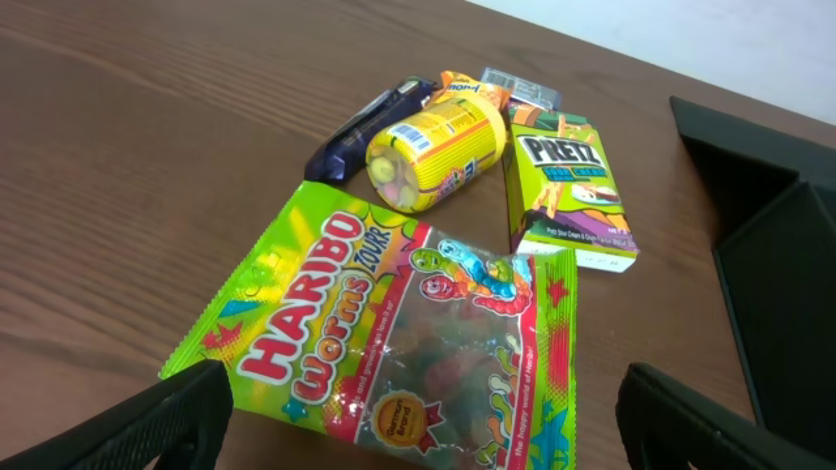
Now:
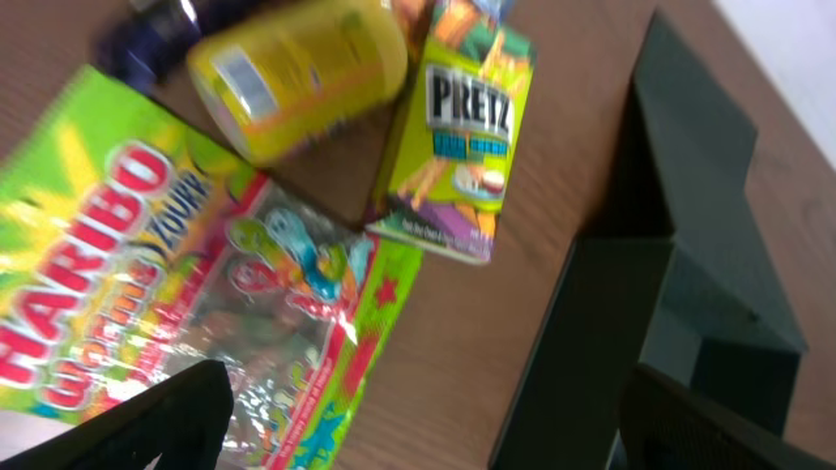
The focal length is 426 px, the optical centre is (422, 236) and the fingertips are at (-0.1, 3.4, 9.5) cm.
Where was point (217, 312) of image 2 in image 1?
[419, 312]
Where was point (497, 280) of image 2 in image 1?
[656, 289]
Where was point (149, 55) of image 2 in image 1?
[343, 156]
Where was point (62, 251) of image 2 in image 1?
[299, 280]
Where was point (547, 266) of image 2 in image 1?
[701, 275]
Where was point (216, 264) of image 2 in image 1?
[408, 279]
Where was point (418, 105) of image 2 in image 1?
[522, 156]
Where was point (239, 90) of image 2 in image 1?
[407, 139]
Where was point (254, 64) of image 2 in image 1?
[412, 126]
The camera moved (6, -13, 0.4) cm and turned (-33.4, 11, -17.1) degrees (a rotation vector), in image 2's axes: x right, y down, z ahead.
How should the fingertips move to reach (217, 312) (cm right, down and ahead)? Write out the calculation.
Match in image 1: (419, 312)
Lens distortion: small
Corrected for the turn = (419, 312) rotated by (33.4, -11, 17.1) degrees = (347, 36)
Shift in y = 36 − 312 = -276 px
Pixels from centre = 36 − 236 = -200 px
Depth = (focal length × move down − pixels from centre × move ahead) ÷ shift = (426 × (-13) − (-200) × 0.4) ÷ (-276) = (-5538 − (-80)) ÷ (-276) = -5458 ÷ (-276) = 19.8 cm
Right of the camera = (x − centre x) × depth ÷ focal length = (217 − 422) × 19.8 ÷ 426 = -9.5 cm
Down from the camera = (y − centre y) × depth ÷ focal length = (312 − 236) × 19.8 ÷ 426 = 3.5 cm
Offset = (right, down, depth) − fingertips = (-9.5, 3.5, 19.8) − (-0.1, 3.4, 9.5) = (-9.4, 0.1, 10.3) cm
Between the fingers? no
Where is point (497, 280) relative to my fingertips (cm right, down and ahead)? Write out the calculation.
Match in image 1: (656, 289)
Lens distortion: small
Corrected for the turn = (656, 289) rotated by (33.4, -11, 17.1) degrees = (580, 92)
Shift in y = 92 − 280 = -188 px
Pixels from centre = 92 − 236 = -144 px
Depth = (focal length × move down − pixels from centre × move ahead) ÷ shift = (426 × (-13) − (-144) × 0.4) ÷ (-188) = (-5538 − (-57.6)) ÷ (-188) = -5480.4 ÷ (-188) = 29.2 cm
Right of the camera = (x − centre x) × depth ÷ focal length = (497 − 422) × 29.2 ÷ 426 = 5.1 cm
Down from the camera = (y − centre y) × depth ÷ focal length = (280 − 236) × 29.2 ÷ 426 = 3.0 cm
Offset = (right, down, depth) − fingertips = (5.1, 3.0, 29.2) − (-0.1, 3.4, 9.5) = (5.2, -0.4, 19.7) cm
Between the fingers? no
